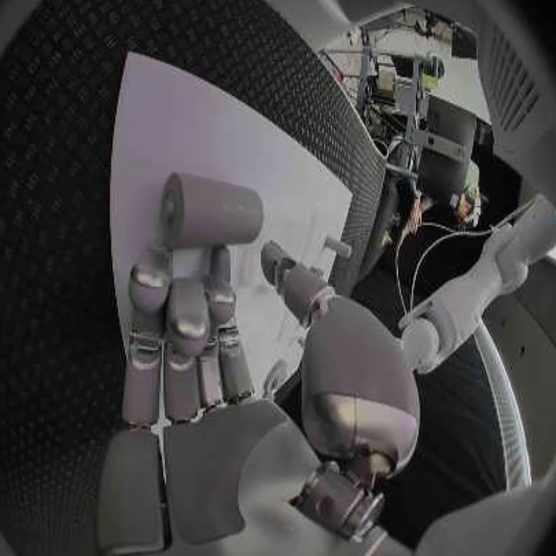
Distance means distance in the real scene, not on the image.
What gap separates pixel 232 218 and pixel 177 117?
0.062m

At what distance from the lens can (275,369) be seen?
0.334 meters

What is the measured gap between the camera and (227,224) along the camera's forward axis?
10.4cm

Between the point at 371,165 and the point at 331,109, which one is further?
the point at 371,165

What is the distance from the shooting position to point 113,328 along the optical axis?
0.093 metres

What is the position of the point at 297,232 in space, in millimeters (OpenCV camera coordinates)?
(25, -46, 235)

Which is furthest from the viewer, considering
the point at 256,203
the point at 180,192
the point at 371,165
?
the point at 371,165

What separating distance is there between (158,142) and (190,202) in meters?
0.041

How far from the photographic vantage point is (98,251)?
7.5cm

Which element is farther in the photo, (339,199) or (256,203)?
(339,199)

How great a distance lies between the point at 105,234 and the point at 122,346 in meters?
0.069

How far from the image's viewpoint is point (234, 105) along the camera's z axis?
111 millimetres

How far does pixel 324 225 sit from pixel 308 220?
62mm

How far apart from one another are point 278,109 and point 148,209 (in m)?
0.131

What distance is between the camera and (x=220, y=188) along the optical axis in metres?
0.099

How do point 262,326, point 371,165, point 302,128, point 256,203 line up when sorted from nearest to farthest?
point 256,203 < point 302,128 < point 262,326 < point 371,165

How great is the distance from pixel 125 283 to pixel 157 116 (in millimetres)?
83

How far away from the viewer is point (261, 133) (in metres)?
0.140

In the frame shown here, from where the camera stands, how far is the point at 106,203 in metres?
0.072

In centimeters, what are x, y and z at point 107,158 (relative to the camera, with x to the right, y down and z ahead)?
(-8.8, -5.4, 6.5)

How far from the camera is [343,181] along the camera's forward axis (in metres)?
0.324

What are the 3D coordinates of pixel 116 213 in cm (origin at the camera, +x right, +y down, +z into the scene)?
(-8.7, -3.1, 7.5)

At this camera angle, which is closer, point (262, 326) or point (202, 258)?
point (202, 258)
